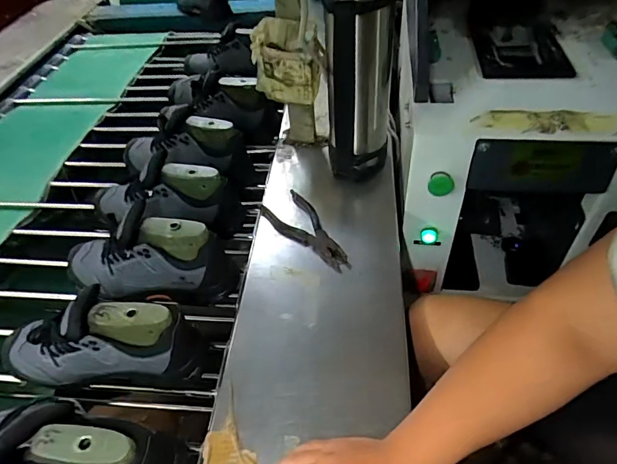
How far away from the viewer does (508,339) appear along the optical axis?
0.40 m

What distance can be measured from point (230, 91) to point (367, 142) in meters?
0.35

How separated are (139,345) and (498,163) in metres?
0.58

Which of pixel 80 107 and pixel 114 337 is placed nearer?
pixel 114 337

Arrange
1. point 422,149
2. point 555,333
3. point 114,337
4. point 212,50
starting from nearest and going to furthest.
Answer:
point 555,333 < point 114,337 < point 422,149 < point 212,50

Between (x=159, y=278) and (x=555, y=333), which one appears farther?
(x=159, y=278)

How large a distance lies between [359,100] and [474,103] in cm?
19.3

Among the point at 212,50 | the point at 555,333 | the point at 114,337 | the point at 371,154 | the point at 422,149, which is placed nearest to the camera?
the point at 555,333

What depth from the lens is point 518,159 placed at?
649mm

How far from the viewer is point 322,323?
602 mm

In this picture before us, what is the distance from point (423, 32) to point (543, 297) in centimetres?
63.9

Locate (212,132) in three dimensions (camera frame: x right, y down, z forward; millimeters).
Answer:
(-185, -191, 818)

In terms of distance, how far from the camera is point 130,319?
0.52 m

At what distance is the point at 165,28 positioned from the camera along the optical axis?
1675mm

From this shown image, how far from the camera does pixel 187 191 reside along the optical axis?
0.72 metres

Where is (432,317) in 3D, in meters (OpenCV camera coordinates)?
(0.175, 0.120, 0.601)

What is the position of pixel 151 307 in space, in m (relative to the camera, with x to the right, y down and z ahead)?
(-0.196, 0.094, 0.532)

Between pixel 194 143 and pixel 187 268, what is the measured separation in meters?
0.29

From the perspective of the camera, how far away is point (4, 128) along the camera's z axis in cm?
117.4

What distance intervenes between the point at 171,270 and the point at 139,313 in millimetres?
121

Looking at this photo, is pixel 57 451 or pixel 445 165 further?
pixel 445 165

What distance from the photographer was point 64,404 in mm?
463

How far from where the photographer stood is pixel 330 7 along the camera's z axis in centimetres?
62.4
